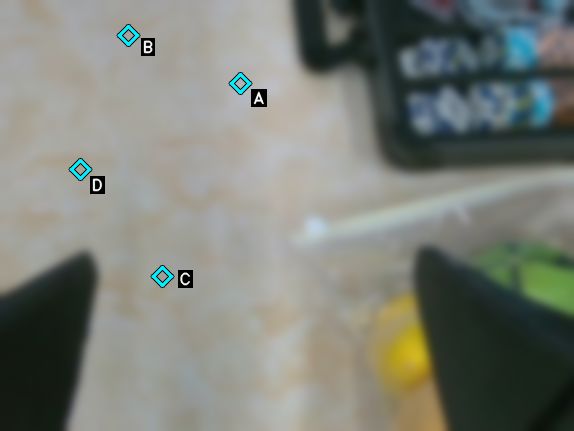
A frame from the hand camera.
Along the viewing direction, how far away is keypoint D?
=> 43.5 cm
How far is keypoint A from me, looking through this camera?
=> 47.4 cm
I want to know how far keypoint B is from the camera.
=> 48.3 cm
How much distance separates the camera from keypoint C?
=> 41.1 cm
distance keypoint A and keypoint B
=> 12.0 cm
